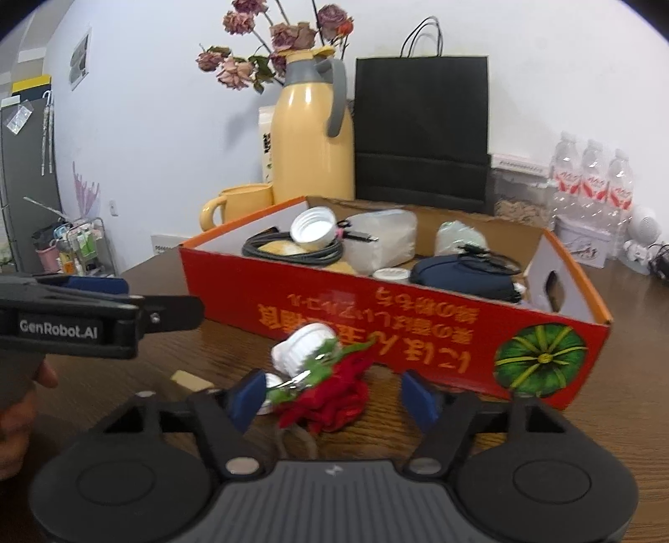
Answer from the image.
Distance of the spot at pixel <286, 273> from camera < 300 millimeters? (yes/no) yes
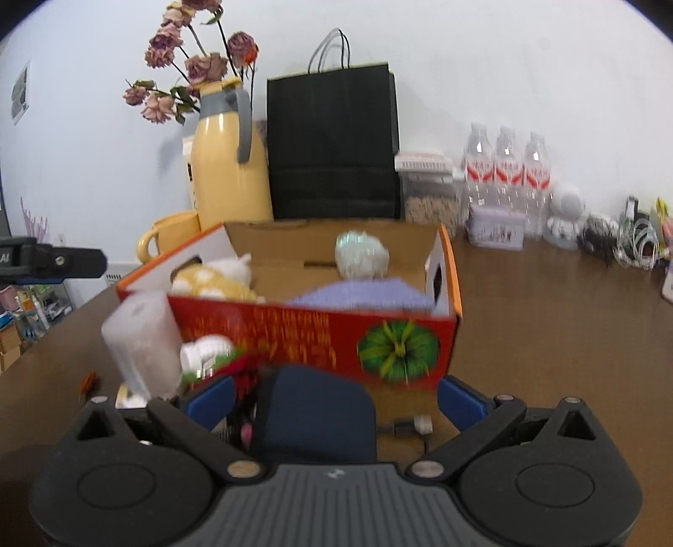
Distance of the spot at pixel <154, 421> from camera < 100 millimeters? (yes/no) yes
